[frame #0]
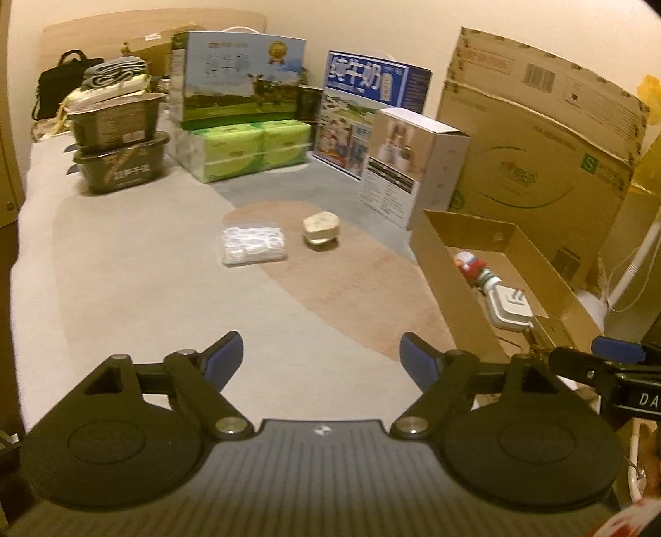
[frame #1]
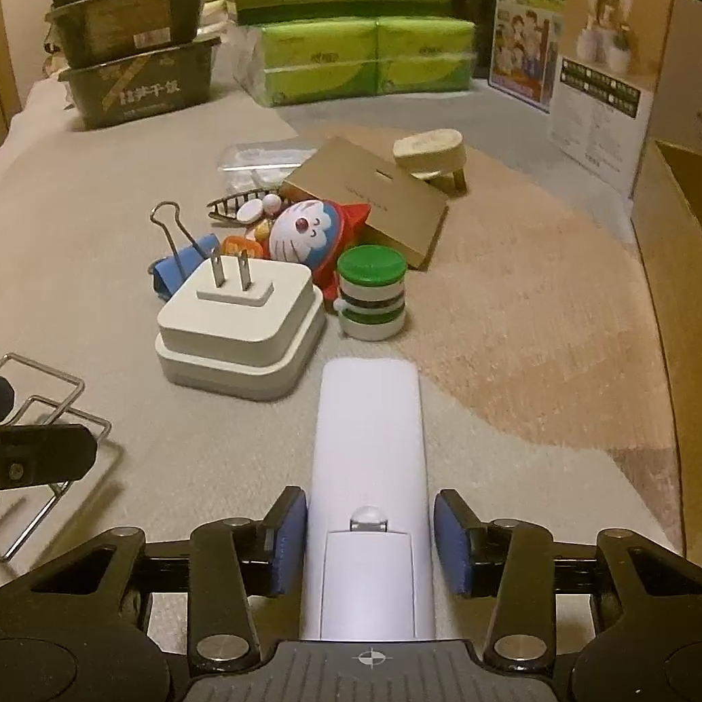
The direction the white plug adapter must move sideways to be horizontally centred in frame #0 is left.
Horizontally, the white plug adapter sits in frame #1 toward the left.
